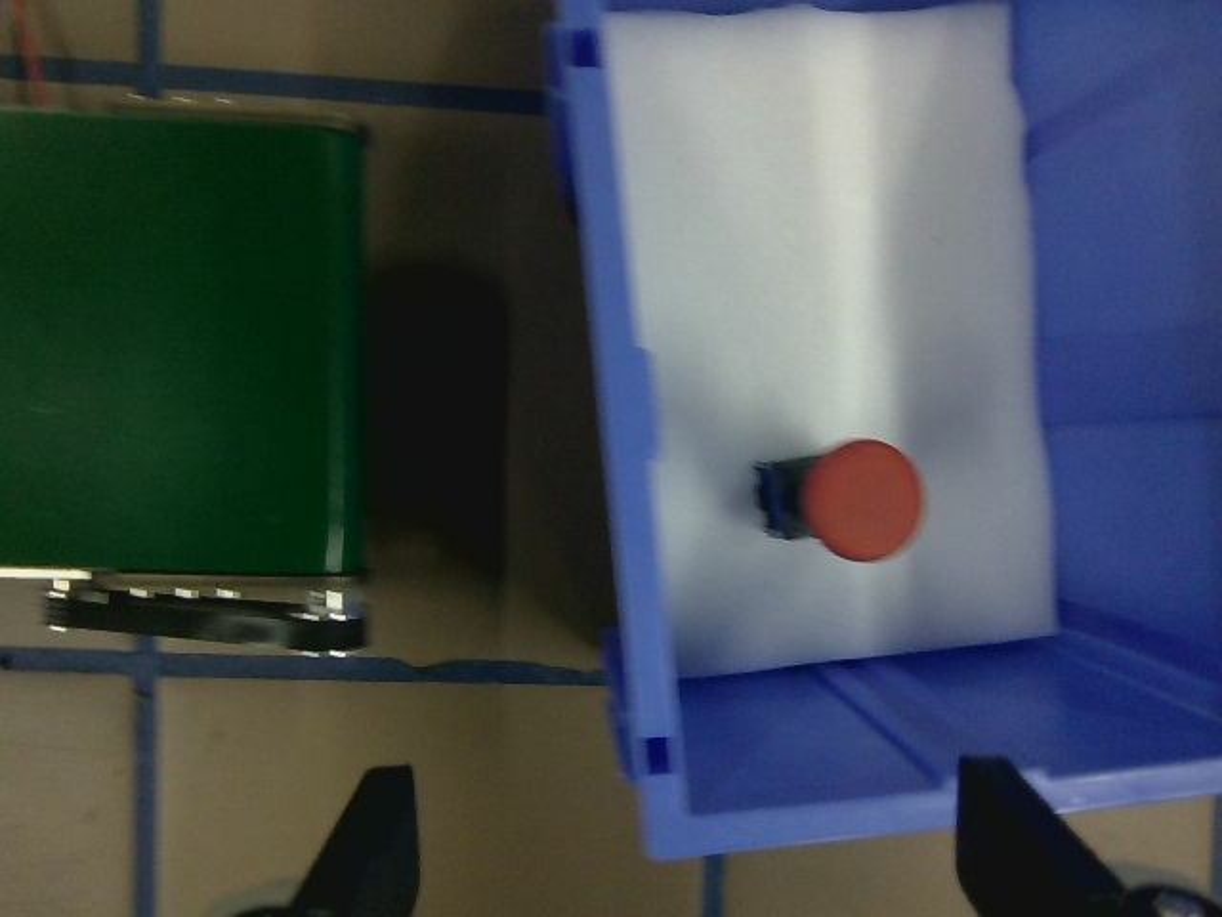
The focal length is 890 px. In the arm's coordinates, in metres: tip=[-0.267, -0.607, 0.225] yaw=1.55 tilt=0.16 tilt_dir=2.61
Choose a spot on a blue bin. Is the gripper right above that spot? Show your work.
Blue bin: pixel (1104, 707)
Spot straight below the gripper: (634, 674)
Offset right in the picture ≈ 0.170 m
Offset up in the picture ≈ -0.028 m
Picture right, in the arm's axes = (cos(yaw), sin(yaw)) = (cos(1.55), sin(1.55)) = (0.021, 1.000)
Picture up, in the arm's axes = (-sin(yaw), cos(yaw)) = (-1.000, 0.021)
Move = offset right × picture right + offset up × picture up = 0.170 × (0.021, 1.000) + (-0.028) × (-1.000, 0.021) = (0.032, 0.169) m
New position = tip + move = (-0.267, -0.607) + (0.032, 0.169) = (-0.235, -0.438) m
Length of the move = √(0.032² + 0.169²) = 0.172 m
Lined up (within 0.02 m)? 0.172 ≥ 0.02, so no
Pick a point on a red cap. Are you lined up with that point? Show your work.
Red cap: pixel (863, 497)
Spot straight below the gripper: (634, 674)
Offset right in the picture ≈ 0.084 m
Offset up in the picture ≈ 0.047 m
Picture right, in the arm's axes = (cos(yaw), sin(yaw)) = (cos(1.55), sin(1.55)) = (0.021, 1.000)
Picture up, in the arm's axes = (-sin(yaw), cos(yaw)) = (-1.000, 0.021)
Move = offset right × picture right + offset up × picture up = 0.084 × (0.021, 1.000) + 0.047 × (-1.000, 0.021) = (-0.045, 0.085) m
New position = tip + move = (-0.267, -0.607) + (-0.045, 0.085) = (-0.312, -0.522) m
Length of the move = √((-0.045)² + 0.085²) = 0.096 m
Lined up (within 0.02 m)? 0.096 ≥ 0.02, so no
